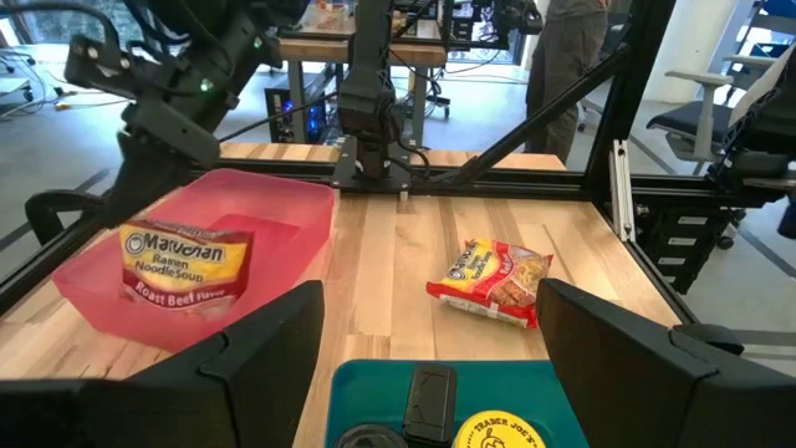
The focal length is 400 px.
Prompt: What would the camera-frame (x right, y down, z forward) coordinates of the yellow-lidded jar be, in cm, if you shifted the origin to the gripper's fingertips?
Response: (3.9, 8.9, 10.5)

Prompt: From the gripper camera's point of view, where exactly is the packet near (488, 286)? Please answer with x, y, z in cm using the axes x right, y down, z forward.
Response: (9.1, 6.1, 42.0)

